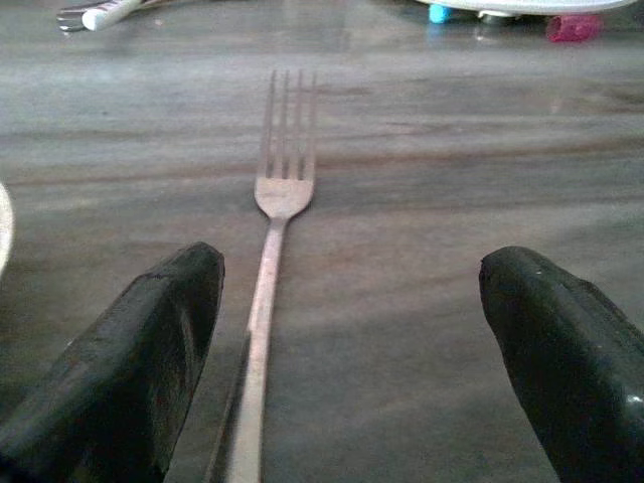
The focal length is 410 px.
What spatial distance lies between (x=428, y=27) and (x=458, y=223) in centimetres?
23.4

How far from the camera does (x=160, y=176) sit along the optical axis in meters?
0.16

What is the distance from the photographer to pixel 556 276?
77mm

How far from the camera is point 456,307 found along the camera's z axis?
12.0 centimetres

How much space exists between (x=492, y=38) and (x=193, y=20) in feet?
0.74

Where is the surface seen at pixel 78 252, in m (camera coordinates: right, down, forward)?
(-0.077, 0.005, 0.129)

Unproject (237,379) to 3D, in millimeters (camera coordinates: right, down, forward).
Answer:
(-21, 36, 101)

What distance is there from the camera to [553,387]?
7.0cm

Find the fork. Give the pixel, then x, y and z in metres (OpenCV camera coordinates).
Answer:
(274, 216), at (-0.017, -0.007, 0.144)

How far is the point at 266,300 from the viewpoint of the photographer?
118 mm

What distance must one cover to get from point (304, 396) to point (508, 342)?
0.161ft

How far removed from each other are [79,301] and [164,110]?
0.385 feet

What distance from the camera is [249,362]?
0.10 meters

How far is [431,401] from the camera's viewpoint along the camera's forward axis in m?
0.10

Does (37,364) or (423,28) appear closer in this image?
(37,364)

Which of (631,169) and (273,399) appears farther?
(631,169)

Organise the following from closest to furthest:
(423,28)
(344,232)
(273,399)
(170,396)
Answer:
(170,396)
(273,399)
(344,232)
(423,28)

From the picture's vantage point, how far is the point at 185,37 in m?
0.27
